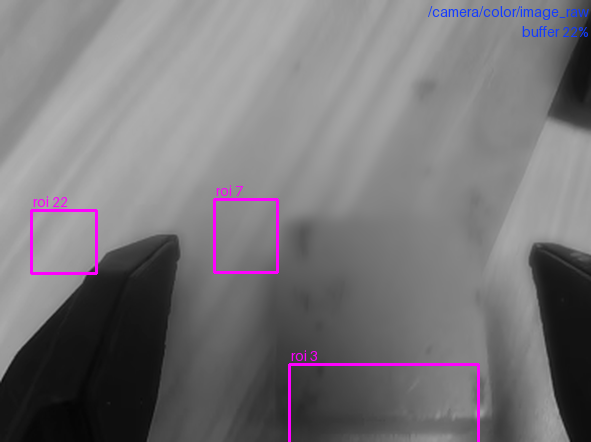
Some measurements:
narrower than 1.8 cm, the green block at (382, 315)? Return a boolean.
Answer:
false
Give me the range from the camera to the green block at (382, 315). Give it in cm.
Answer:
Close to 11.8 cm.
